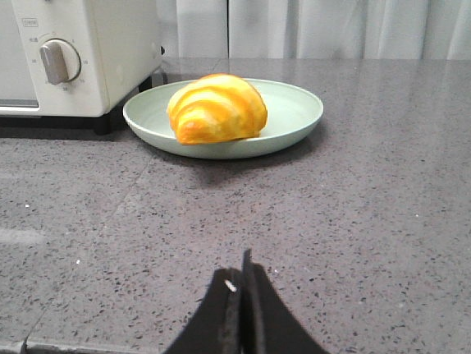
Camera-to-bread range? Tell me briefly.

297 mm, roughly.

Any idea how wide the bread is? Tell me briefly.

79 mm

